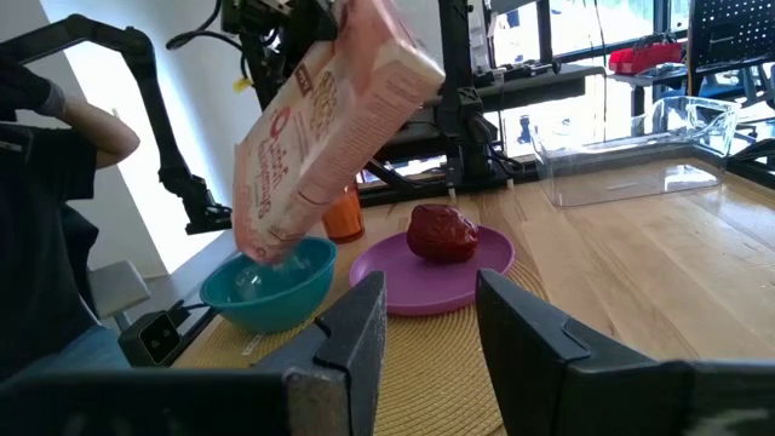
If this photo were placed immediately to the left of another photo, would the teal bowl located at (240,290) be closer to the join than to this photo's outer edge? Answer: no
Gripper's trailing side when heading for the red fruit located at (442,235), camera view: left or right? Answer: left
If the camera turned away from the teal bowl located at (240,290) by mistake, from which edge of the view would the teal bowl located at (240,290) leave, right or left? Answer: left
